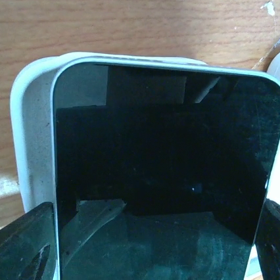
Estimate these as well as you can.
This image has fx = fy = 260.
> Verify: TCP axis passes within 2 cm of the case at column 33, row 129. Reply YES or NO.
NO
> Work out how much the end effector should move sideways and vertically to point at the phone at column 168, row 162. Answer in centimetres.
0.4 to the right and 2.5 up
